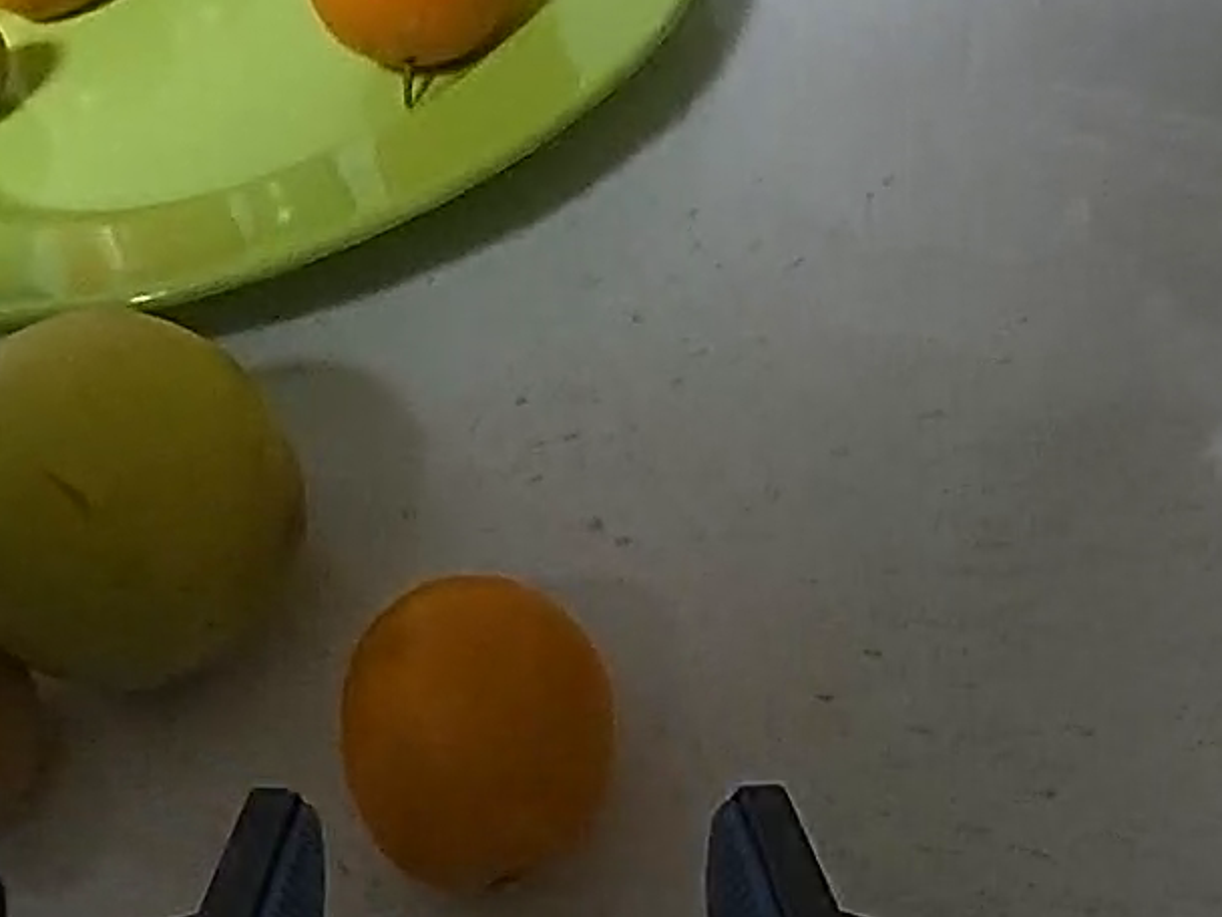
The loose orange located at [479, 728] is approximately 3.1cm in width.
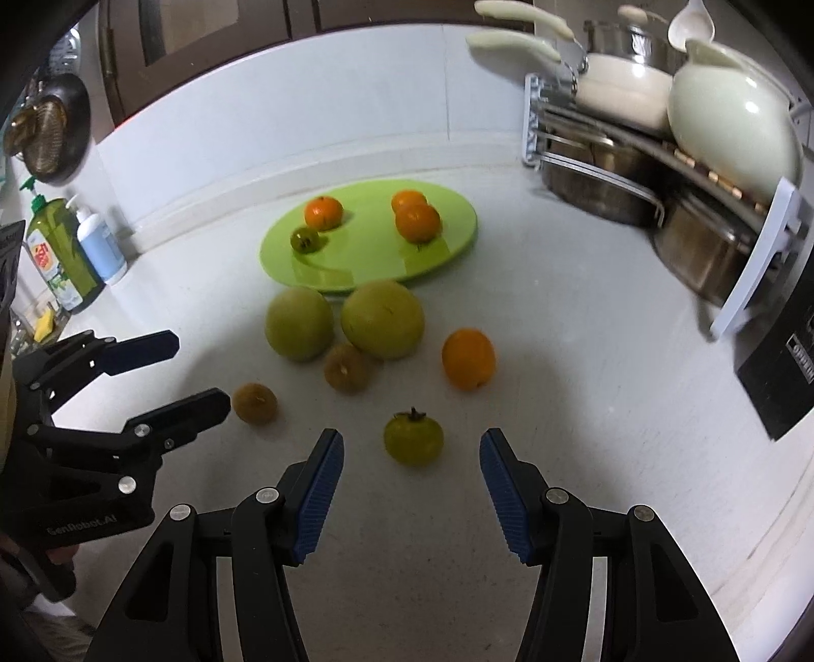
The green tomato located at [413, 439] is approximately 3.0cm in width.
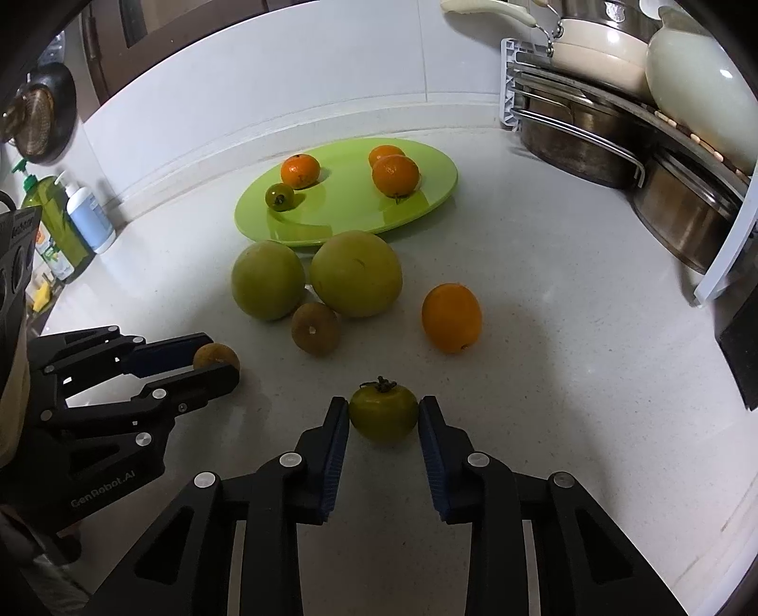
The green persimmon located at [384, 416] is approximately 2.9cm in width.
